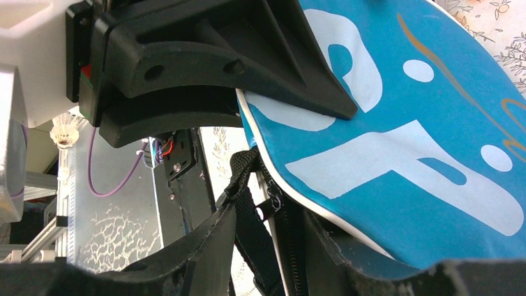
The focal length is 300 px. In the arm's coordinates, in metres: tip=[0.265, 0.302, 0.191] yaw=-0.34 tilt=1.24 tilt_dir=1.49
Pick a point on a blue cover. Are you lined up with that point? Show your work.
Blue cover: at (435, 171)
Spot straight below the gripper: (267, 208)
Offset right in the image ≈ 0.070 m
Offset up in the image ≈ 0.016 m
Image right, in the arm's axes = (cos(yaw), sin(yaw)) = (cos(-0.34), sin(-0.34)) = (0.943, -0.333)
Image up, in the arm's axes = (-sin(yaw), cos(yaw)) = (0.333, 0.943)
Move = offset right × image right + offset up × image up = 0.070 × (0.943, -0.333) + 0.016 × (0.333, 0.943) = (0.071, -0.008) m
Goal = tip + move = (0.265, 0.302) + (0.071, -0.008) = (0.336, 0.294) m
Length of the move = √(0.071² + (-0.008)²) = 0.071 m
Lined up (within 0.02 m)? 0.071 ≥ 0.02, so no
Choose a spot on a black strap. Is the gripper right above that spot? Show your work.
Black strap: at (254, 246)
Spot straight below the gripper: (267, 208)
Offset right in the image ≈ -0.004 m
Offset up in the image ≈ -0.018 m
Image right, in the arm's axes = (cos(yaw), sin(yaw)) = (cos(-0.34), sin(-0.34)) = (0.943, -0.333)
Image up, in the arm's axes = (-sin(yaw), cos(yaw)) = (0.333, 0.943)
Move = offset right × image right + offset up × image up = -0.004 × (0.943, -0.333) + (-0.018) × (0.333, 0.943) = (-0.010, -0.016) m
Goal = tip + move = (0.265, 0.302) + (-0.010, -0.016) = (0.255, 0.286) m
Length of the move = √((-0.010)² + (-0.016)²) = 0.019 m
Lined up (within 0.02 m)? 0.019 < 0.02, so yes
